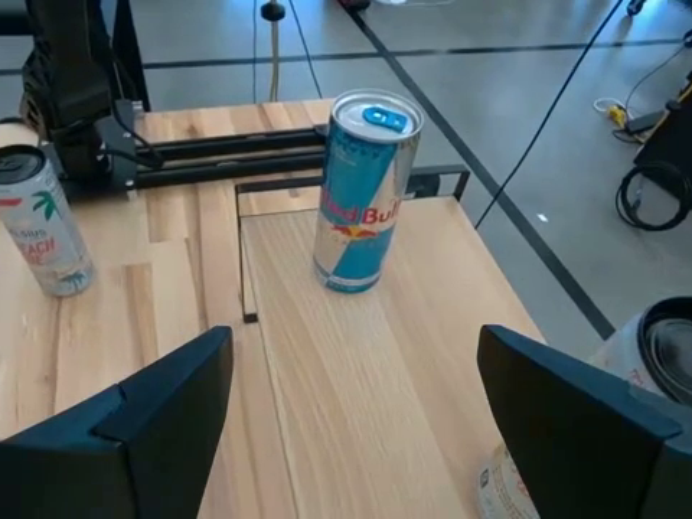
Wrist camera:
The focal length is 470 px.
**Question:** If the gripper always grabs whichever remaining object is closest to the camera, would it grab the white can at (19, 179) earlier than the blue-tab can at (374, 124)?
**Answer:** No.

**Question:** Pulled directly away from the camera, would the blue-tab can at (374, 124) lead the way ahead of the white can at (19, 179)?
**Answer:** No.

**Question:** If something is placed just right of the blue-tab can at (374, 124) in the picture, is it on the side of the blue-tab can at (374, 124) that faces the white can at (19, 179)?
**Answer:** No.

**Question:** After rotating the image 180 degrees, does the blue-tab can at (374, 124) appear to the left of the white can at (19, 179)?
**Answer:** Yes.

